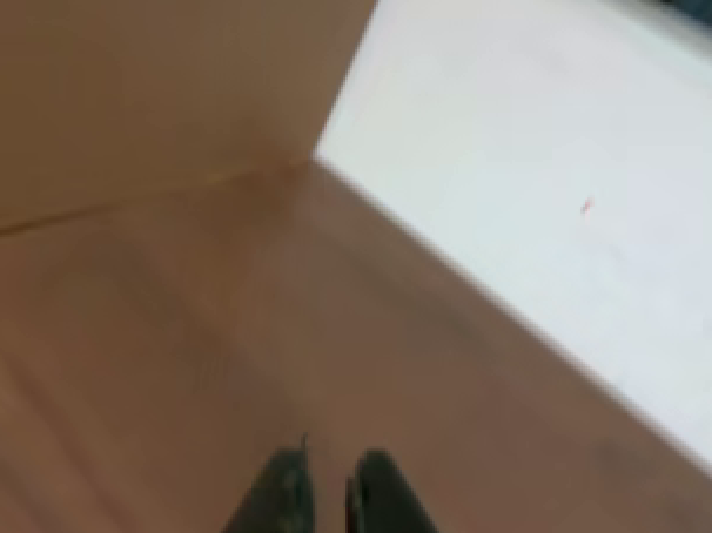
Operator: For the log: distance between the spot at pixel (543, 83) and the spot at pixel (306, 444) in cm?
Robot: around 46.5 centimeters
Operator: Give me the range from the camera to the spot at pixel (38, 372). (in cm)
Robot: around 60.9 centimeters
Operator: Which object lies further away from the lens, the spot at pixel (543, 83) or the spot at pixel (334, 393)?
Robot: the spot at pixel (543, 83)
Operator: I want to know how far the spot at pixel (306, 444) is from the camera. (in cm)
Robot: around 66.0 centimeters
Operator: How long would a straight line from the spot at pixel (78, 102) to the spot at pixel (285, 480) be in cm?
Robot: around 65.8 centimeters
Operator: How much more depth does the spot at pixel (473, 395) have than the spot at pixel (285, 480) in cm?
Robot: around 70.6 centimeters
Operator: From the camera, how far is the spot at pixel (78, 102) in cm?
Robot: around 67.4 centimeters
